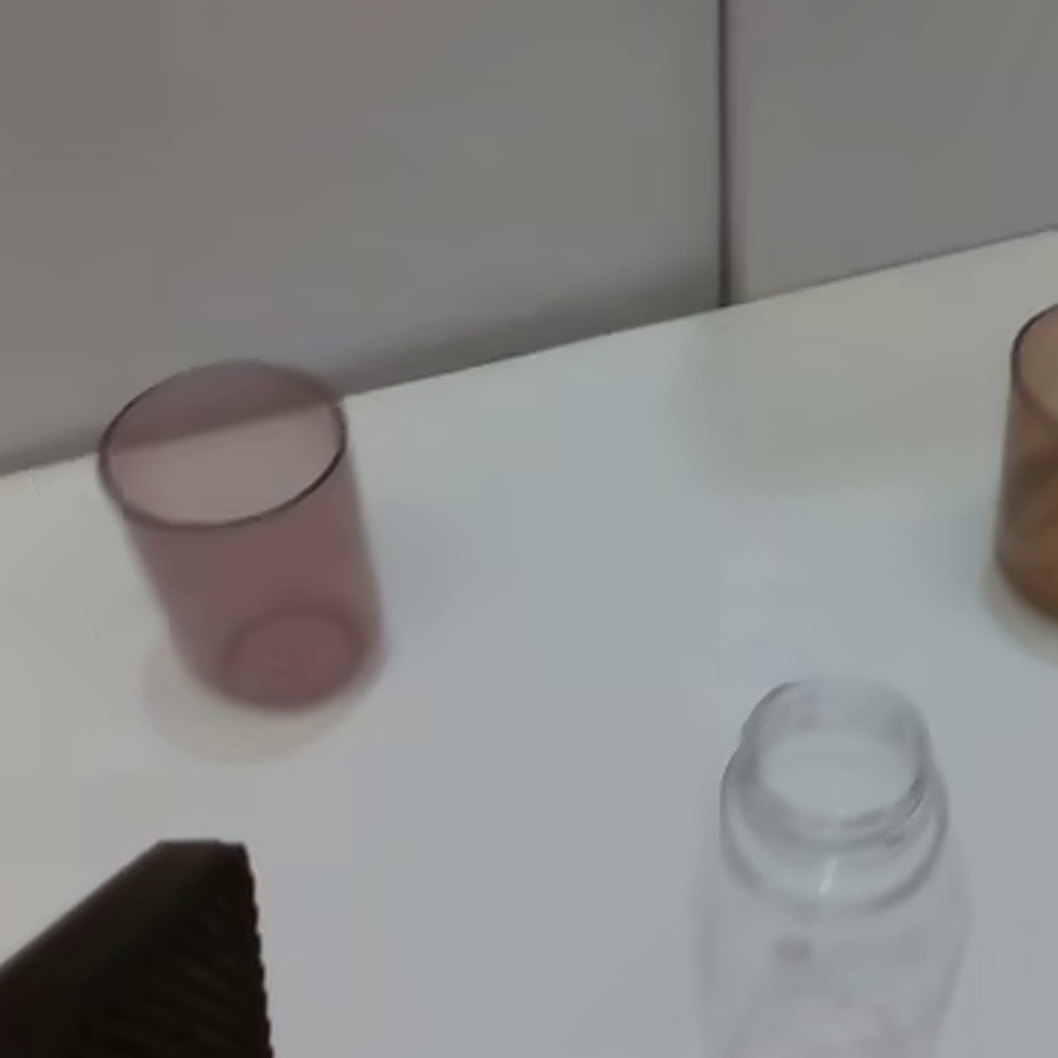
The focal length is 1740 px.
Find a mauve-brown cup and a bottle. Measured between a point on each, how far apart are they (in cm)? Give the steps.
Mauve-brown cup: at (239, 531), depth ~ 46.9 cm
Bottle: at (830, 898), depth ~ 47.3 cm
Difference across the image ~ 18.7 cm
Depth difference = 47.3 - 46.9 = 0.4 cm
Total distance = sqrt(difference across the image**2 + depth difference**2) = sqrt(18.7**2 + 0.4**2) = 18.7 cm
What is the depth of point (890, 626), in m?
0.546
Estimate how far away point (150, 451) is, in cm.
50.7
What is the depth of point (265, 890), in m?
0.480
